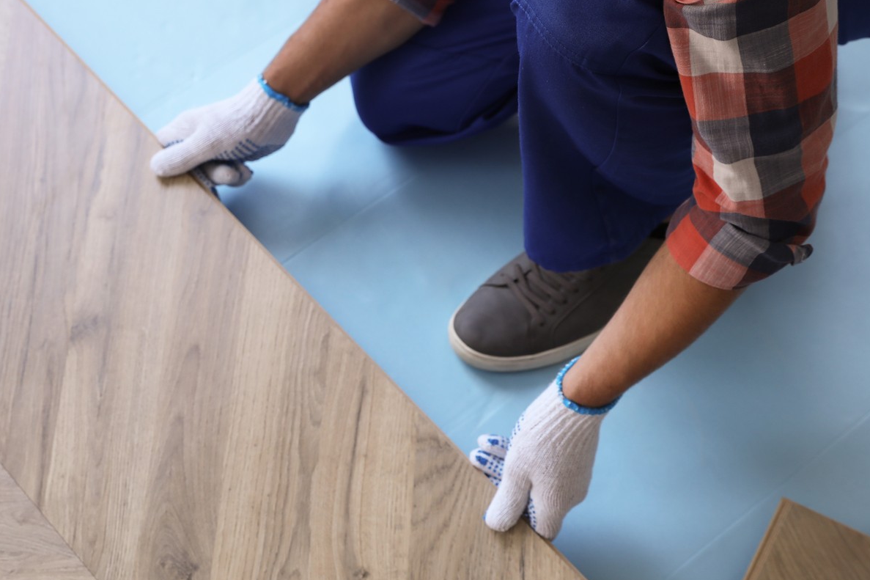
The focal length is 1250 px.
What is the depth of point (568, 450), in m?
1.206
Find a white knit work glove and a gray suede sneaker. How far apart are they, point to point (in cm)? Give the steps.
White knit work glove: pixel (542, 462), depth ≈ 120.5 cm
Gray suede sneaker: pixel (543, 311), depth ≈ 144.5 cm
Gap across the image ≈ 16.6 cm
Depth gap = 144.5 - 120.5 = 24.0 cm
Total distance = √(gap across the image² + depth gap²) = √(16.6² + 24.0²) = 29.2 cm
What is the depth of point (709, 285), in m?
1.064
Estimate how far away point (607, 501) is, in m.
1.396
